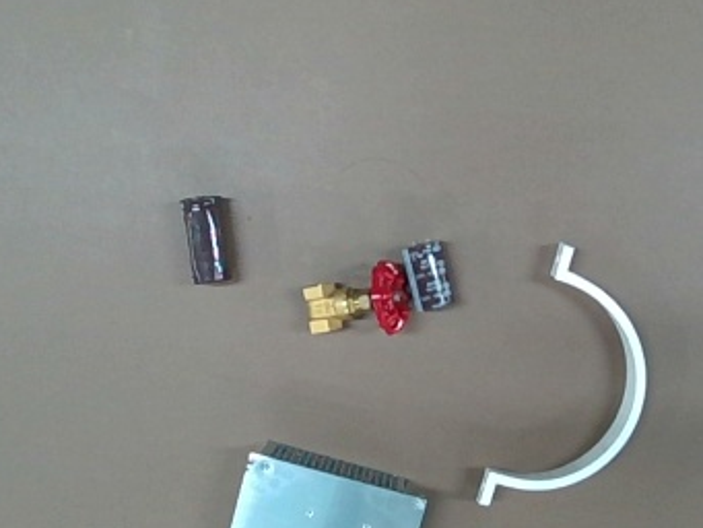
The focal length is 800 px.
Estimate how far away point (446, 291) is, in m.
0.566
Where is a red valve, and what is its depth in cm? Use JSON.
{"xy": [390, 298], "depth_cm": 55.3}
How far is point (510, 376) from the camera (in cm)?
59.7
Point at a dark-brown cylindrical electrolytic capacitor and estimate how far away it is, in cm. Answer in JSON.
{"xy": [207, 211], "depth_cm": 56.6}
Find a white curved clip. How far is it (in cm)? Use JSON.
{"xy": [596, 458], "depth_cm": 57.6}
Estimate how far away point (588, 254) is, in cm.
59.1
